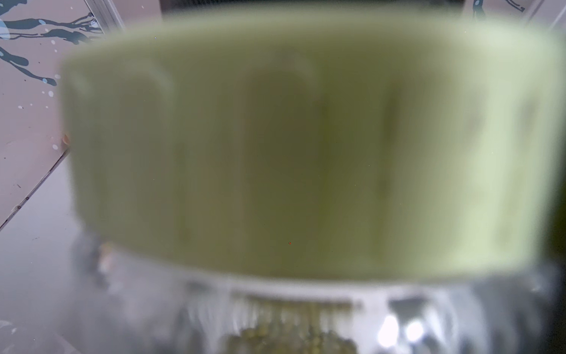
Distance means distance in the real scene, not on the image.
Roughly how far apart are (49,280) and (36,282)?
2.0 cm

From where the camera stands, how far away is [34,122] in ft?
1.770

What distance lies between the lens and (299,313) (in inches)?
3.81

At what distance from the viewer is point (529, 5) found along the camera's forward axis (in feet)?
1.631

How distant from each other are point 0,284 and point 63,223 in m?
0.107

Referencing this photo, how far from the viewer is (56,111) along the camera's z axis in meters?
0.577

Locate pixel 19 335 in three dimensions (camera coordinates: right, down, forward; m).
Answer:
(-0.157, 0.089, 0.156)

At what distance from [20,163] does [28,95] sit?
0.419ft

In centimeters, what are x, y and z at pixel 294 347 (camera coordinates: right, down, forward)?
(0.5, 6.1, 9.5)

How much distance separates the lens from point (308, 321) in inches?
3.83

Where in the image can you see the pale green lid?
(304, 150)

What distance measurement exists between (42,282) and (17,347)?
32.4cm

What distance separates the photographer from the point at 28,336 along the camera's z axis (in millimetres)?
159

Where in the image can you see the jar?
[442,335]

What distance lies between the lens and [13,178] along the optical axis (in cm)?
50.9

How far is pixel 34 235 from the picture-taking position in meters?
0.447
